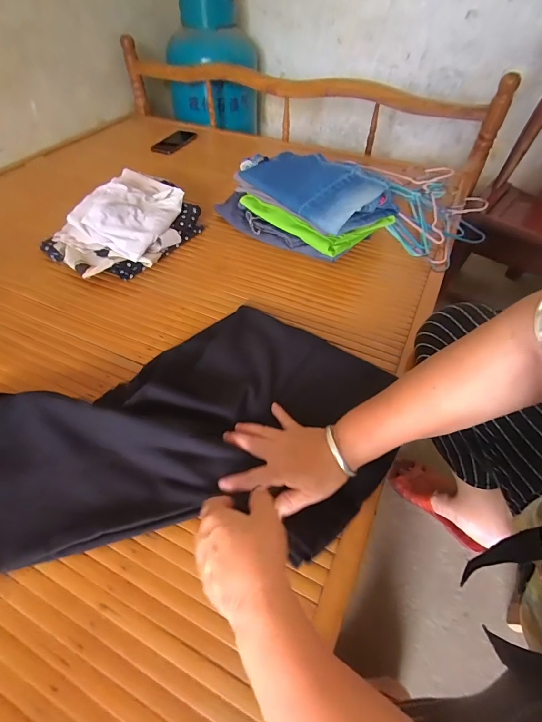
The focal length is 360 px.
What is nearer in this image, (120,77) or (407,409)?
(407,409)

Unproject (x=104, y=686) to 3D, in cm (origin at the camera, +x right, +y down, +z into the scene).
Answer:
(-14.8, 28.9, 31.6)

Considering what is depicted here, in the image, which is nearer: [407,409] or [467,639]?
[407,409]

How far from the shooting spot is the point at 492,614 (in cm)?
61.3

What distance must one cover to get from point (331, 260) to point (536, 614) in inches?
23.29

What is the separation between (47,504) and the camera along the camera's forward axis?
0.41 metres

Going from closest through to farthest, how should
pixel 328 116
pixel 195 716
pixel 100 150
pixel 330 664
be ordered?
pixel 330 664, pixel 195 716, pixel 100 150, pixel 328 116

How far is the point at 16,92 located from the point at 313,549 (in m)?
1.31

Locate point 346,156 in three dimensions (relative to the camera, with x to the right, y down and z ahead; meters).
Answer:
(0.227, -0.620, 1.080)

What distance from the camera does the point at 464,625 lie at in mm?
603

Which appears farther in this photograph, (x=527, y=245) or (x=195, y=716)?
(x=527, y=245)

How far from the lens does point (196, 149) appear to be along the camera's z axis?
1.06 meters

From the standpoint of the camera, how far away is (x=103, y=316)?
0.61m

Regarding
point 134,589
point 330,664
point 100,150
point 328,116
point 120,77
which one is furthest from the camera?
point 328,116

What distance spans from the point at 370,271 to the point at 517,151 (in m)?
0.61

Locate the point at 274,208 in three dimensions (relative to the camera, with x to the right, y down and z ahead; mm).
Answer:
(7, -312, 727)

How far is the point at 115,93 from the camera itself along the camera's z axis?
116.6 cm

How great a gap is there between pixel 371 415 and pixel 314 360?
0.518ft

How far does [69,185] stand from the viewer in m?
0.95

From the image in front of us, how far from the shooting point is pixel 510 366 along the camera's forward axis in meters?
0.31

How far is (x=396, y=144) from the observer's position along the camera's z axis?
1.46 meters

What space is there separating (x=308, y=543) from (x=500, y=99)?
1105mm

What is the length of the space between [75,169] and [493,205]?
1.14 m
